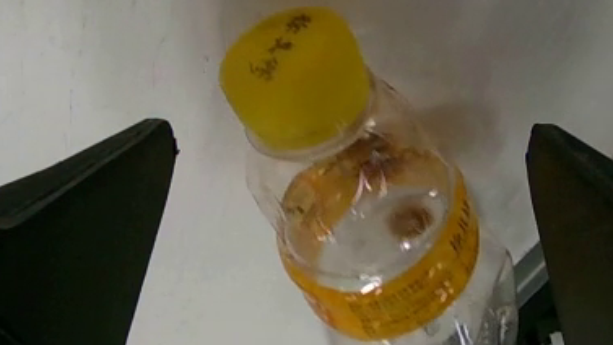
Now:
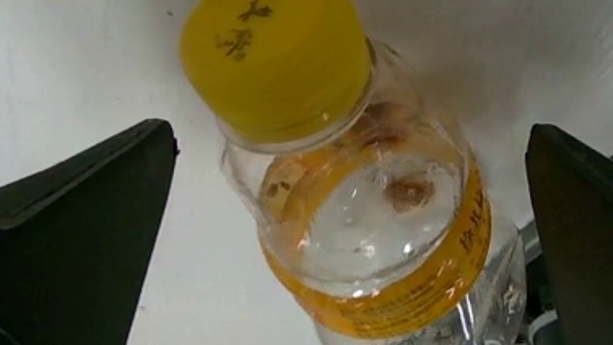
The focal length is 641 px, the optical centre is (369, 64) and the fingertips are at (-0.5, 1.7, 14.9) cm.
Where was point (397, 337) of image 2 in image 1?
[399, 337]
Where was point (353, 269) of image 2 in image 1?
[360, 264]
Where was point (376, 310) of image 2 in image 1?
[380, 303]
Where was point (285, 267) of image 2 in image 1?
[301, 265]
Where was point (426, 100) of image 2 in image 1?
[419, 125]
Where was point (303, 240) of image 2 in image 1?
[317, 236]
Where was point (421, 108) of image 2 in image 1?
[415, 130]
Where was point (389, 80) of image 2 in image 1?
[387, 108]
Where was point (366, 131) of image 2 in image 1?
[369, 146]
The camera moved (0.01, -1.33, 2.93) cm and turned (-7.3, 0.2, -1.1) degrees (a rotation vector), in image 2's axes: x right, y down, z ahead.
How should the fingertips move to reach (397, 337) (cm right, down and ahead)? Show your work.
Match in image 1: (399, 337)
Lens distortion: small
Without the rotation = (399, 337) rotated by (7.3, -0.2, 1.1) degrees = (391, 245)
Disparity in y = 245 - 337 = -92 px
Pixels from centre = 245 - 64 = 181 px
Depth = (focal length * move down - pixels from centre * move ahead) / disparity = (641 * (-1.33) - 181 * 2.93) / (-92) = (-852.53 - 530.33) / (-92) = -1382.86 / (-92) = 15.0 cm
Right of the camera = (x - centre x) * depth / focal length = (397 - 369) * 15.0 / 641 = 0.7 cm
Down from the camera = (y - centre y) * depth / focal length = (337 - 64) * 15.0 / 641 = 6.4 cm
Offset = (right, down, depth) - fingertips = (0.7, 6.4, 15.0) - (-0.5, 1.7, 14.9) = (1.2, 4.7, 0.1) cm
Between the fingers? no
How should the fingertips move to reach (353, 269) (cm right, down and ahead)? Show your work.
Match in image 1: (360, 264)
Lens distortion: small
Without the rotation = (360, 264) rotated by (7.3, -0.2, 1.1) degrees = (355, 177)
Disparity in y = 177 - 269 = -92 px
Pixels from centre = 177 - 64 = 113 px
Depth = (focal length * move down - pixels from centre * move ahead) / disparity = (641 * (-1.33) - 113 * 2.93) / (-92) = (-852.53 - 331.09) / (-92) = -1183.62 / (-92) = 12.9 cm
Right of the camera = (x - centre x) * depth / focal length = (353 - 369) * 12.9 / 641 = -0.3 cm
Down from the camera = (y - centre y) * depth / focal length = (269 - 64) * 12.9 / 641 = 4.1 cm
Offset = (right, down, depth) - fingertips = (-0.3, 4.1, 12.9) - (-0.5, 1.7, 14.9) = (0.2, 2.4, -2.0) cm
Between the fingers? maybe
